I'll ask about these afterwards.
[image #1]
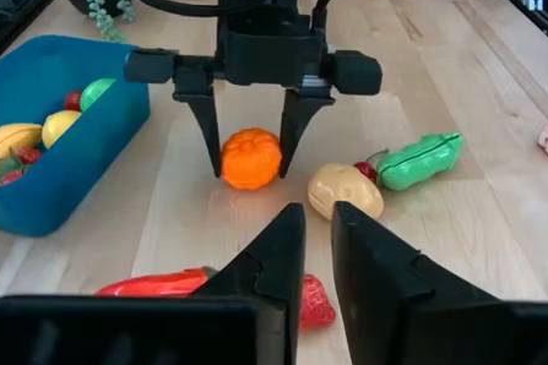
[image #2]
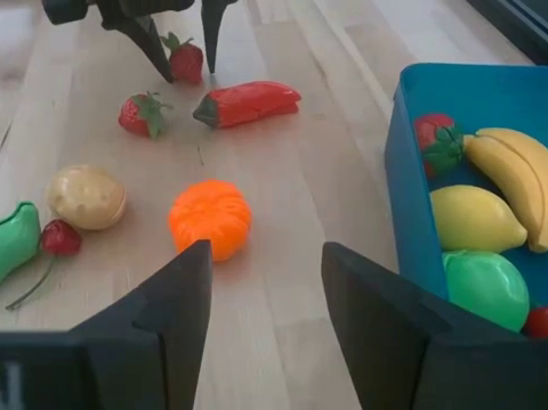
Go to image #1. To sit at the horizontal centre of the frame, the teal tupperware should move right.
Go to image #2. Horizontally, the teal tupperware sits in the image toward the right.
